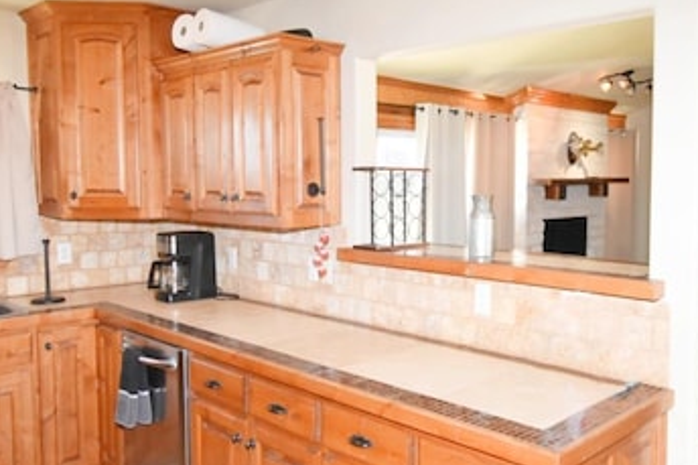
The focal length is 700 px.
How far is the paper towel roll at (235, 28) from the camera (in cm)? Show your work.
Edges: (194, 14), (265, 35)
Physical size ≈ 34.6 cm
Apparent size = sqrt((265 - 194)^2 + (35 - 14)^2) = 74 px
Distance = focal length * physical size / apparent size = 700 * 34.6 / 74 = 327.3 cm
